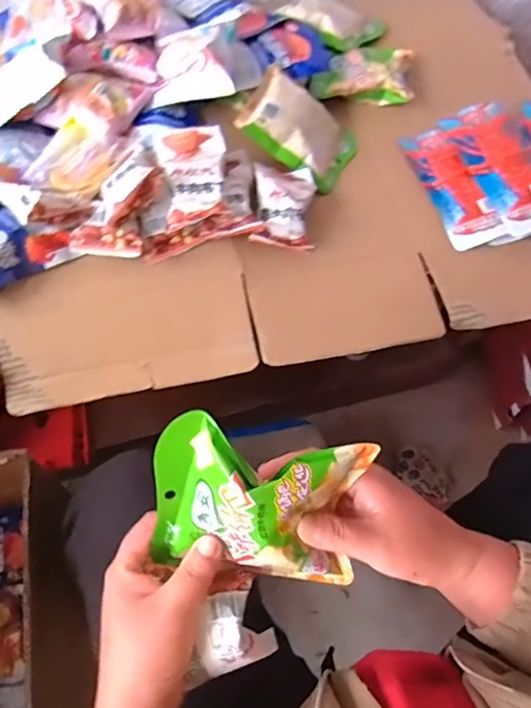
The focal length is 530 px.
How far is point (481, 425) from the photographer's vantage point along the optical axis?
3.376 feet

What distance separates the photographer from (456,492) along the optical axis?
1001 millimetres

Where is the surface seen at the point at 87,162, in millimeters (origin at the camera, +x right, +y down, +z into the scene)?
(-203, -213, 608)

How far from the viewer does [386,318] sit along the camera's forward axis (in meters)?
0.625

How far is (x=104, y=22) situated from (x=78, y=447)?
60.3 cm

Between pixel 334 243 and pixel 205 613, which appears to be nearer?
pixel 205 613

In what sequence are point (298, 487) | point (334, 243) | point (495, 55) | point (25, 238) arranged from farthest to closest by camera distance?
point (495, 55), point (334, 243), point (25, 238), point (298, 487)

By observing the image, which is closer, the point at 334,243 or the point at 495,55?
the point at 334,243

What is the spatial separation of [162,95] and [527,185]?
0.461m

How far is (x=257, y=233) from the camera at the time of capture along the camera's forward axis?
608 millimetres

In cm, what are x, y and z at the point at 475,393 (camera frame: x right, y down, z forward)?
(40.5, 8.1, 103.5)

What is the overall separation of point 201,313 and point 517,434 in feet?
2.335

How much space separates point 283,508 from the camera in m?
0.309

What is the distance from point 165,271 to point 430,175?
14.58 inches

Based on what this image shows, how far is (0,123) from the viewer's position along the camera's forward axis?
25.66 inches

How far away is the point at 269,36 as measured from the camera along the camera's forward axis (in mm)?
738

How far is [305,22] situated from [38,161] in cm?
44.2

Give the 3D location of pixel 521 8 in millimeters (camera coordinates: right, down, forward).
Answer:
(444, -596, 1004)

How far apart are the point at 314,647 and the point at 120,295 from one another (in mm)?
671

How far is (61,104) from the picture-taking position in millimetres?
656

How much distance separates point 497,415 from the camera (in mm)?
1023

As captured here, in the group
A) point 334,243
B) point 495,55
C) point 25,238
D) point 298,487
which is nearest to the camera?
point 298,487

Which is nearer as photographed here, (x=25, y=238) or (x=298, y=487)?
(x=298, y=487)
